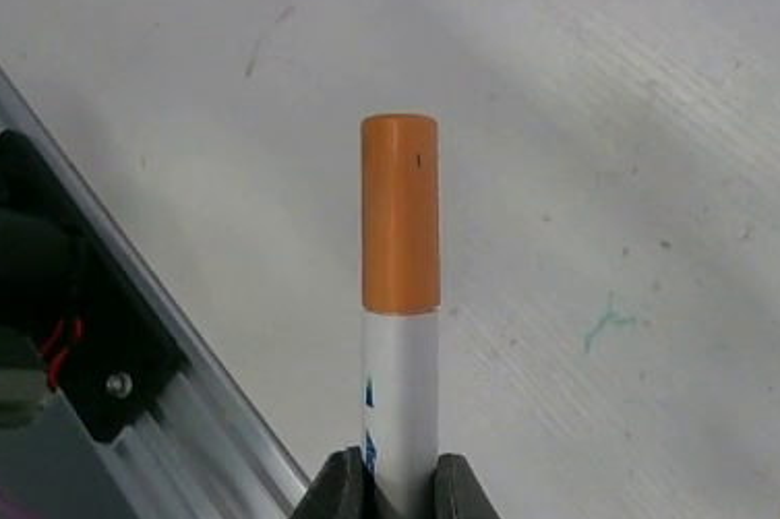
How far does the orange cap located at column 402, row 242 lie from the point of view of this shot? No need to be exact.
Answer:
Estimated at 13 cm.
